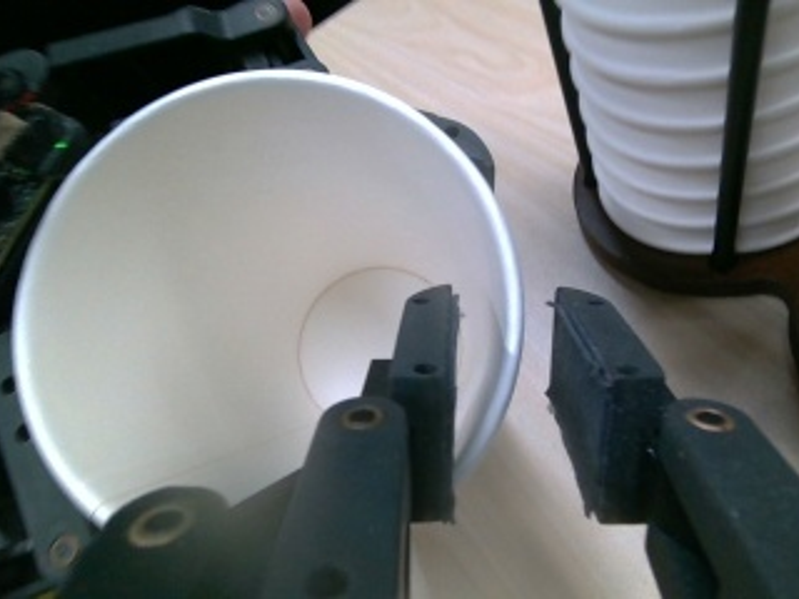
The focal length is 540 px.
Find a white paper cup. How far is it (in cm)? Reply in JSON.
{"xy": [275, 205], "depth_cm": 14.4}
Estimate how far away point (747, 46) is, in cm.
11.5
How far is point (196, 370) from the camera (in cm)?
14.3
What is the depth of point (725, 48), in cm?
12.5
